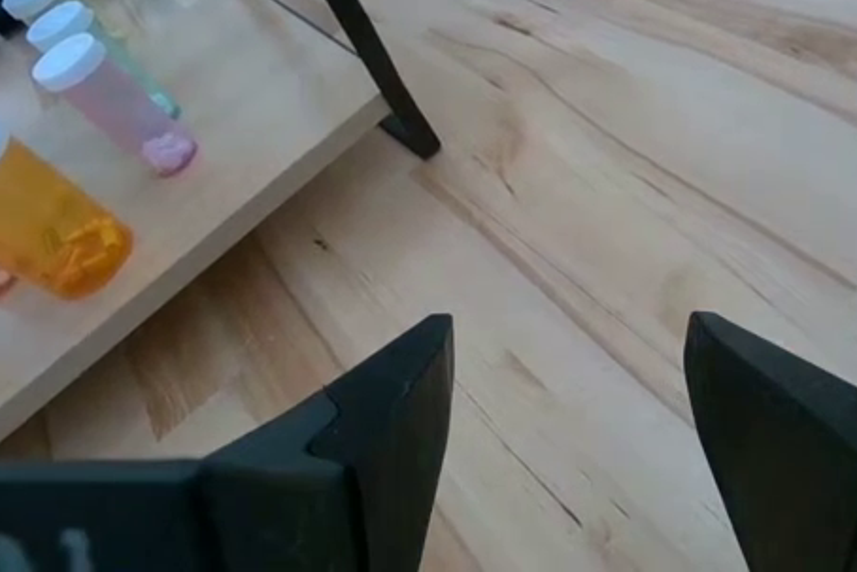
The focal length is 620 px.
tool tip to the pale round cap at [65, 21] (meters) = 0.272
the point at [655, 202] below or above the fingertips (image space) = above
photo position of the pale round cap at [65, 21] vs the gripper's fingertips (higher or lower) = higher
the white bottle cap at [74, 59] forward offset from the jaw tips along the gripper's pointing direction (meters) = 0.148
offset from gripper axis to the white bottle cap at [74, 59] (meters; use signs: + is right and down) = [-0.179, -0.036]
